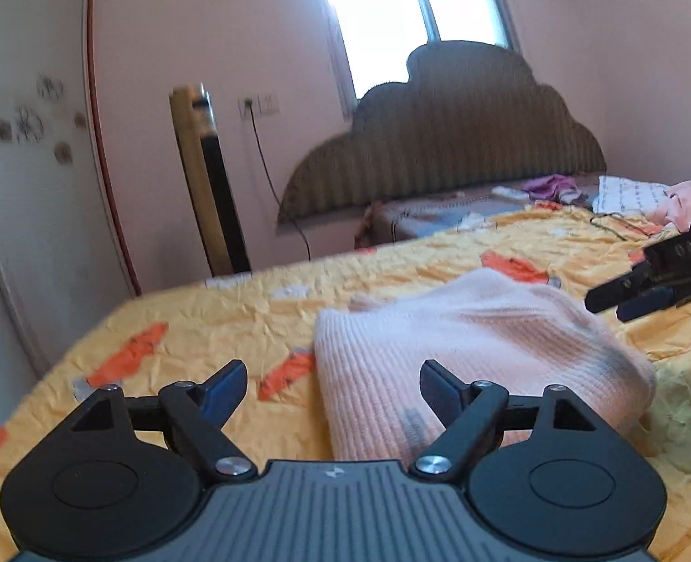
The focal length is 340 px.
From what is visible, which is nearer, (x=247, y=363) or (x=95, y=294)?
(x=247, y=363)

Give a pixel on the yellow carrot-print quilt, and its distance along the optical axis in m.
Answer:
[201, 326], 0.495 m

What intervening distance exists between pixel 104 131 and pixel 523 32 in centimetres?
231.5

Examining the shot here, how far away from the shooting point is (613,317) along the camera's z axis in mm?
302

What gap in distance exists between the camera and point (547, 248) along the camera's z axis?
1.832 feet

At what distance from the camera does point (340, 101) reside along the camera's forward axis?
4.526ft

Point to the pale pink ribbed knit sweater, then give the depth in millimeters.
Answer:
(475,345), 222 millimeters

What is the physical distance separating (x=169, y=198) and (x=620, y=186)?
179.0cm

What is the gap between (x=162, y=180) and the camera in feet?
4.251

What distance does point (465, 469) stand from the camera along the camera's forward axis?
62 mm

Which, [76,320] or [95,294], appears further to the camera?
[95,294]

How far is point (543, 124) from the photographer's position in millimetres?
1552

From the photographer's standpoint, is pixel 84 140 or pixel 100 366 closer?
pixel 100 366

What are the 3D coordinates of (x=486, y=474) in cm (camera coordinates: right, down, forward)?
(2.8, 3.7, 5.4)

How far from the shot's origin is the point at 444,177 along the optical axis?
5.001 ft

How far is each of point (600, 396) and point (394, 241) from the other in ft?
3.447

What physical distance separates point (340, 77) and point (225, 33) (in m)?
0.572

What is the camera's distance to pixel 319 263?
718 mm

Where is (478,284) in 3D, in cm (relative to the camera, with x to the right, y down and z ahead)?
(13.2, 0.4, 32.2)
